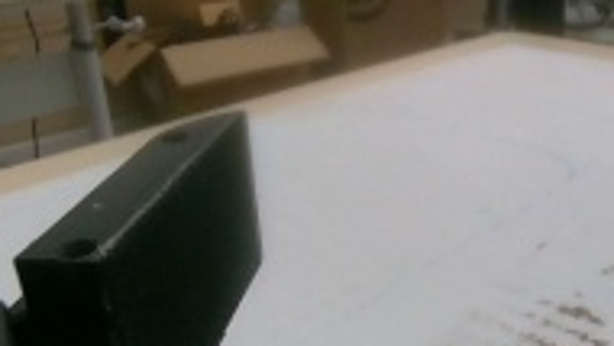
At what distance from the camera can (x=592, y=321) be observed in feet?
0.727

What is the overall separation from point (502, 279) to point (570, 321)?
3.4cm

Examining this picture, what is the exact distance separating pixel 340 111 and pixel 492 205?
0.164 metres

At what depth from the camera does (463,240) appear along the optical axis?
0.281m

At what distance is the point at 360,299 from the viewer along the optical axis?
253 mm

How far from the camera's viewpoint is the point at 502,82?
0.480 m

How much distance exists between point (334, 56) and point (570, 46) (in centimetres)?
199.9

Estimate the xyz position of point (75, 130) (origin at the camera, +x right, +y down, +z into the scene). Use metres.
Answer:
(-0.729, -0.142, 2.490)

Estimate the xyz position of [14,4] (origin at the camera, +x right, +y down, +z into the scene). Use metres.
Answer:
(-0.480, -0.286, 1.294)

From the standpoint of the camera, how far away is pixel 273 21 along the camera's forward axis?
8.918 ft

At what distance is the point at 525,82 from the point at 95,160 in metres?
0.283

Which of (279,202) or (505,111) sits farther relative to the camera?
(505,111)

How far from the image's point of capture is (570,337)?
21.6 cm

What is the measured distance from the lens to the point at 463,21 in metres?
3.327

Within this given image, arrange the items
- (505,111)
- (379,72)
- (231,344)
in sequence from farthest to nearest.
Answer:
(379,72), (505,111), (231,344)

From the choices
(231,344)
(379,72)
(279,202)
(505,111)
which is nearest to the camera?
(231,344)

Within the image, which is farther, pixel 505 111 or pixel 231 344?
pixel 505 111

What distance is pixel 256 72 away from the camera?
237.9cm

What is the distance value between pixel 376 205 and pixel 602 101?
200 mm

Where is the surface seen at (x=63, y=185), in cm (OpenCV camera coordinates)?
(-11.6, 0.6, 37.9)

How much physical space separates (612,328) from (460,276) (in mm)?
60

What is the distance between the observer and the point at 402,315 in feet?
0.789
